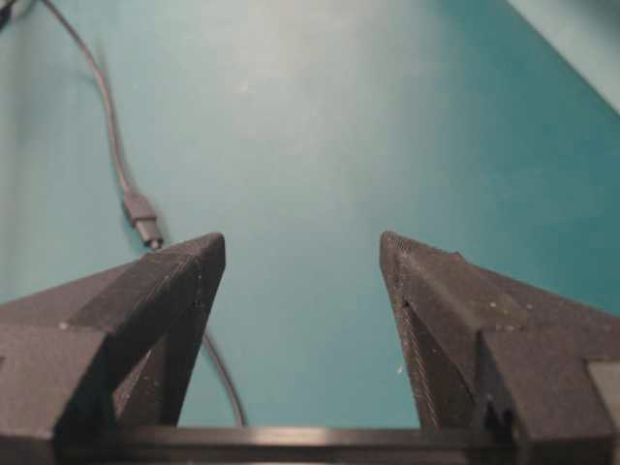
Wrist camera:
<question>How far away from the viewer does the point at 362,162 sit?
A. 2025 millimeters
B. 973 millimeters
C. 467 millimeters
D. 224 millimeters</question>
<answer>C</answer>
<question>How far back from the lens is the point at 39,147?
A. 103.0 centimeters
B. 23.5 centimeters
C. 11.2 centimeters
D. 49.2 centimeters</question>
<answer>D</answer>
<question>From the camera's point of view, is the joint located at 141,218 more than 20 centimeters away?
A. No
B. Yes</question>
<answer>B</answer>
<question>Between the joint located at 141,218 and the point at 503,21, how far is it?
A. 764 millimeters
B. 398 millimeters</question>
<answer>B</answer>
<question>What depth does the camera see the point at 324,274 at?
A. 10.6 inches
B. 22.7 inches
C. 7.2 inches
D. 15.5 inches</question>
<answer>D</answer>
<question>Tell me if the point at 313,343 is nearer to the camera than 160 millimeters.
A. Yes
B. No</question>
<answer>B</answer>
